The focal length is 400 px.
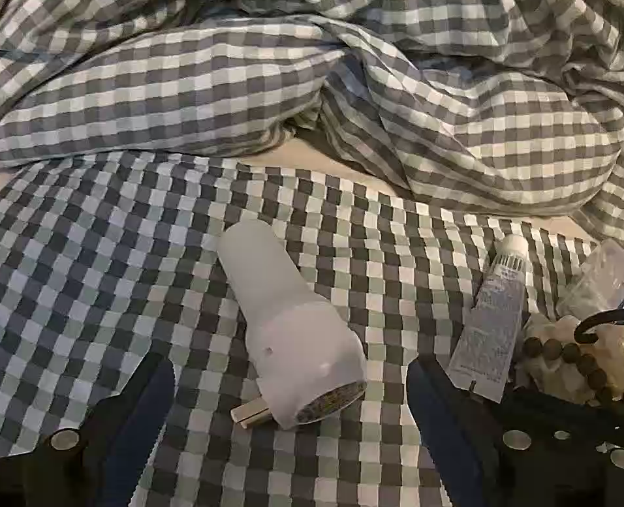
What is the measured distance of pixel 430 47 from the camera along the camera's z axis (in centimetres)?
23.9

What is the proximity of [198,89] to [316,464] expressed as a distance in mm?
201

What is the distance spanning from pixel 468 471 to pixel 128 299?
0.170m

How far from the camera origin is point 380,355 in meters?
0.191

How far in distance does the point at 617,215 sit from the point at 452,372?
0.241 metres

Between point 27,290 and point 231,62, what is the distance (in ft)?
0.549

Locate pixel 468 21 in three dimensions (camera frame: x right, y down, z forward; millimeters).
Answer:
(102, -148, 214)

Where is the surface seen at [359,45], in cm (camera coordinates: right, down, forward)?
(3.0, -12.4, 21.7)

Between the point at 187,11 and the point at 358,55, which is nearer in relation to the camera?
the point at 358,55

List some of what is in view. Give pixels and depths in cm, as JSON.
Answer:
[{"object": "flat checked sheet", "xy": [109, 279], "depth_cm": 19.0}, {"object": "grey-and-white checked duvet", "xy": [305, 5], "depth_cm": 22.7}]

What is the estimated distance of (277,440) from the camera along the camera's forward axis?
15.4 cm

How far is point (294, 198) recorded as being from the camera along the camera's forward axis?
23.8 centimetres

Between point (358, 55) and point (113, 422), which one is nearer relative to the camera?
point (113, 422)

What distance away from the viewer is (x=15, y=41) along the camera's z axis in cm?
16.5

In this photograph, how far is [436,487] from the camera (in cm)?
14.9

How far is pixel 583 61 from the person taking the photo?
0.216 metres

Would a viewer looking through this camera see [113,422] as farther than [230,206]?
No

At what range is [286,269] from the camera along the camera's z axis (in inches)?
6.97
